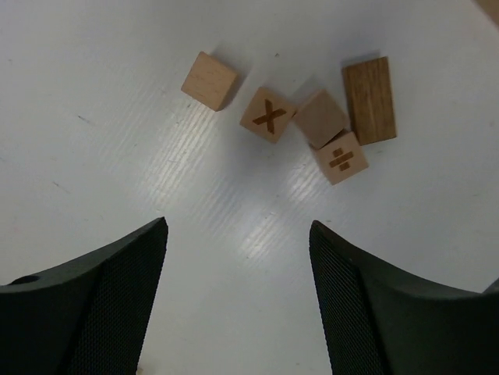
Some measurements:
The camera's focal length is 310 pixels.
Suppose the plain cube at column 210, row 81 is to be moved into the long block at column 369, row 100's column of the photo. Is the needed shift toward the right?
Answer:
yes
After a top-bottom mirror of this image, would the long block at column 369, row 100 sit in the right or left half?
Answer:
right
